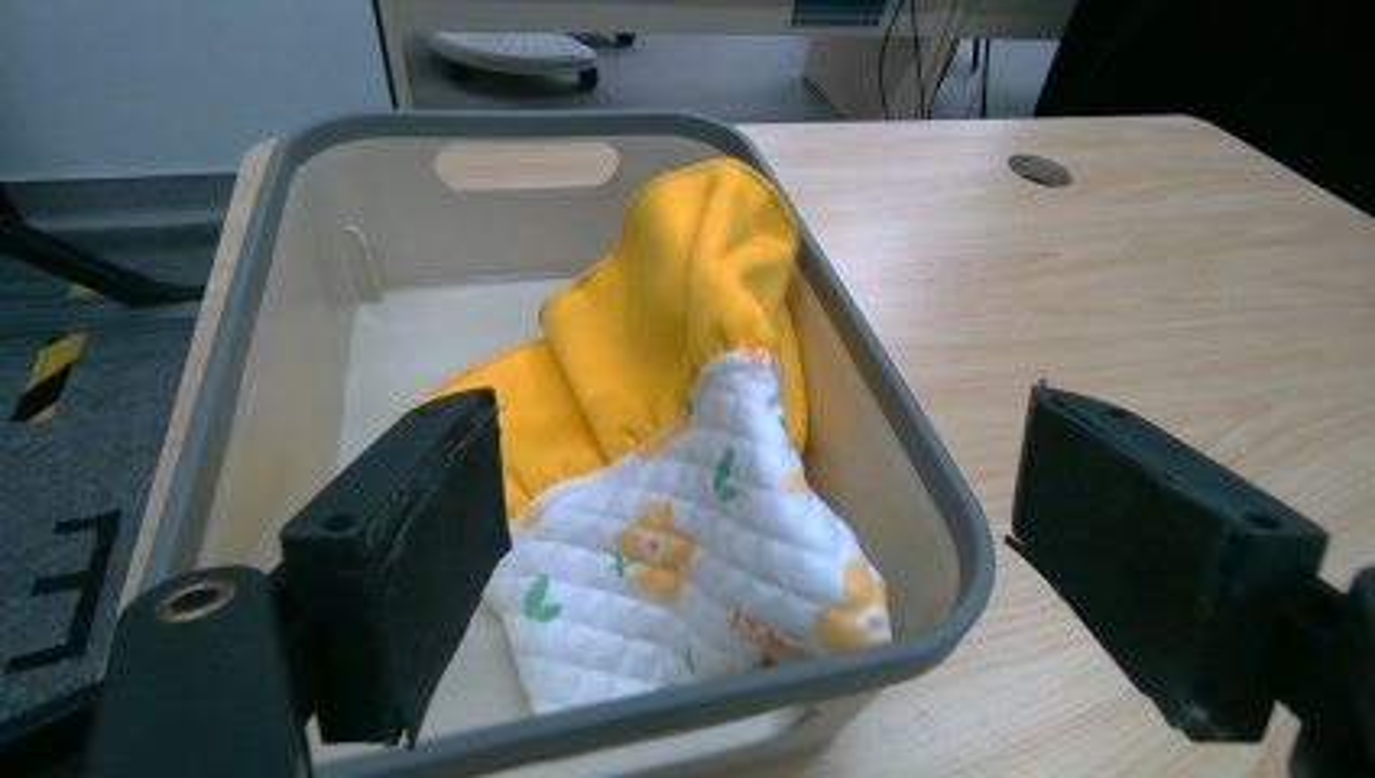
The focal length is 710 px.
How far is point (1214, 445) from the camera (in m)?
0.343
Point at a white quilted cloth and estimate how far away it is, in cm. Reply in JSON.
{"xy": [685, 572], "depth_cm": 21.1}
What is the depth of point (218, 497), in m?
0.175
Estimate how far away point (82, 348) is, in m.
1.080
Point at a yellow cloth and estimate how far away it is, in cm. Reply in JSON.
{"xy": [679, 299], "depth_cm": 22.6}
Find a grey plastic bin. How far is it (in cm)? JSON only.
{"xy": [403, 264], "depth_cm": 34.0}
